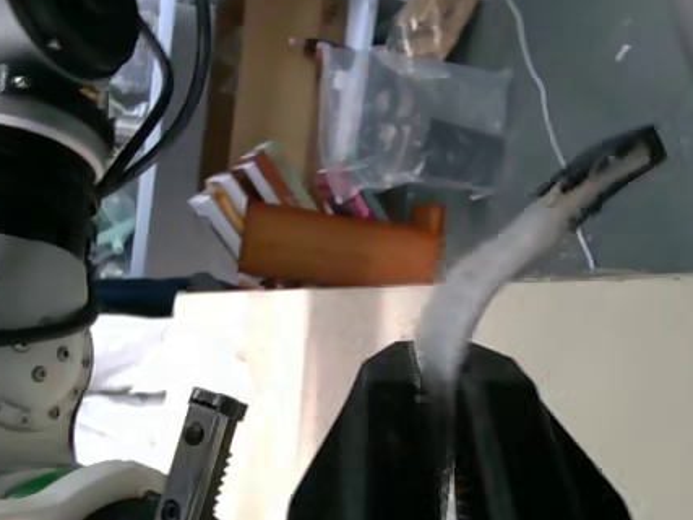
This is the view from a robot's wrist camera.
**Is the point at 299,311 nearer the camera than the white strap at 500,270, or is it the reverse?**
I'd say the white strap at 500,270.

**Tell me whether the point at 15,291 is closer to the camera than the point at 104,467.**
No.

**Compute the depth of the point at 44,512 in camera coordinates. Round it.**
0.14 meters.

**Which is the more faraway one, the point at 158,121 or the point at 80,306?**
The point at 158,121.

**Is the point at 54,415 out past 0.1 meters from the camera?**
Yes.

